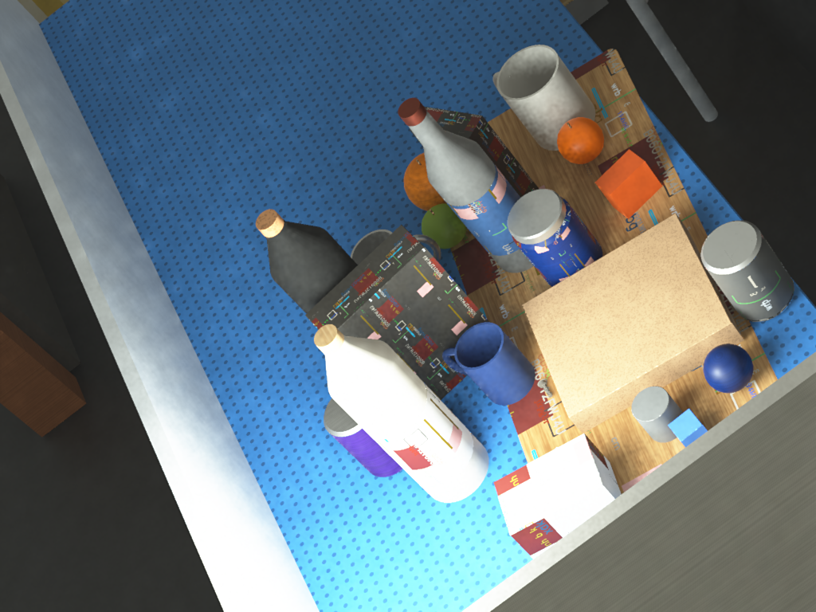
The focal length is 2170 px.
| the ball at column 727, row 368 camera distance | 2.45m |
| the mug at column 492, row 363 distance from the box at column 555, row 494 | 0.21m |
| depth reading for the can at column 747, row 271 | 2.45m |
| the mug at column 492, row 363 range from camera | 2.59m |
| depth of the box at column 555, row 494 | 2.45m |
